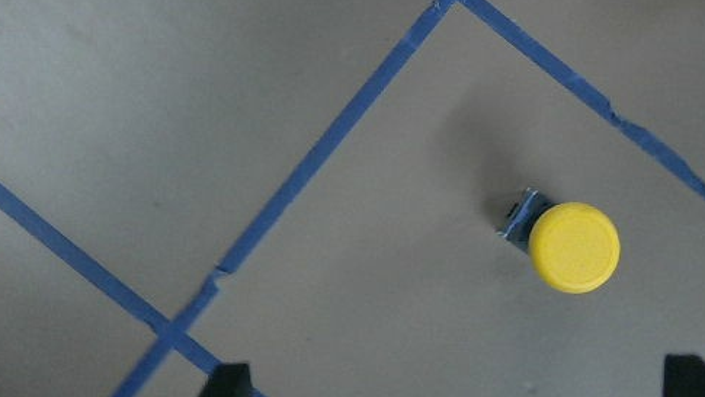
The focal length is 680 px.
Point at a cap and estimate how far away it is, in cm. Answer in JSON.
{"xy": [571, 239], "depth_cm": 28.9}
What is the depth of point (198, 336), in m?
0.359
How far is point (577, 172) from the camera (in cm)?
36.6
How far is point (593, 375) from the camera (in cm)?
36.4
